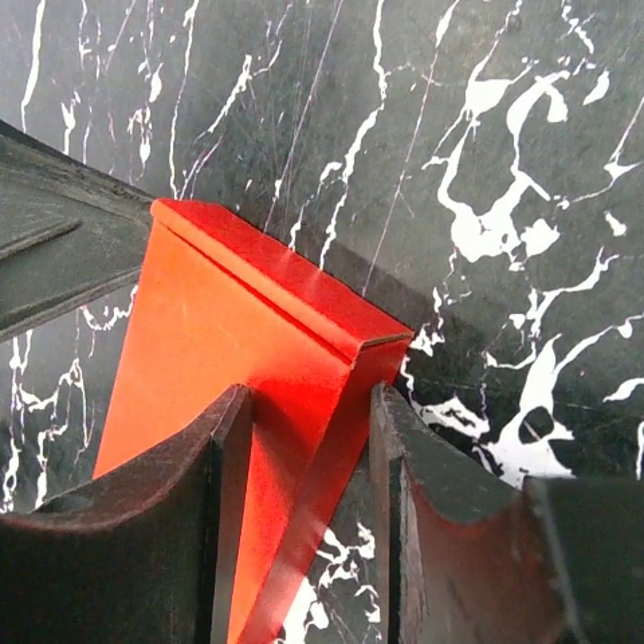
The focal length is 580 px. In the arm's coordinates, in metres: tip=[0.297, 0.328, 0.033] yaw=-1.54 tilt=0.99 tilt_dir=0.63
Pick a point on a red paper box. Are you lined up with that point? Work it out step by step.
Red paper box: at (246, 318)
Where the gripper would land if lowered vertically: (309, 396)
Error right in the picture: about -0.012 m
Error up in the picture: about 0.020 m
Picture right, in the arm's axes = (cos(yaw), sin(yaw)) = (cos(-1.54), sin(-1.54)) = (0.031, -1.000)
Picture up, in the arm's axes = (-sin(yaw), cos(yaw)) = (1.000, 0.031)
Move = error right * picture right + error up * picture up = -0.012 * (0.031, -1.000) + 0.020 * (1.000, 0.031) = (0.020, 0.013) m
New position = tip + move = (0.297, 0.328) + (0.020, 0.013) = (0.317, 0.341) m
Distance to move = sqrt(0.020^2 + 0.013^2) = 0.024 m
Lined up (within 0.02 m)? 0.024 >= 0.02, so no
